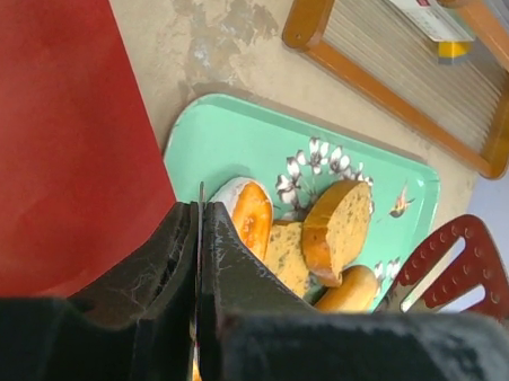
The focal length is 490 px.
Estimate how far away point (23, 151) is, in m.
0.265
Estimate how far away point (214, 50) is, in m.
0.417
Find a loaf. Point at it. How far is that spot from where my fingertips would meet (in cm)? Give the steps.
Where the fingertips would meet: pixel (202, 210), depth ≈ 14.8 cm
Loaf: pixel (338, 219), depth ≈ 48.7 cm
Ahead = object depth - fingertip depth = 48.7 - 14.8 = 33.9 cm
Right of the fingertips ≈ 11.9 cm
Down from the fingertips ≈ 6.4 cm
Total distance = √(ahead² + right² + down²) = √(33.9² + 11.9² + 6.4²) = 36.5 cm
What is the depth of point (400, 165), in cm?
61.6
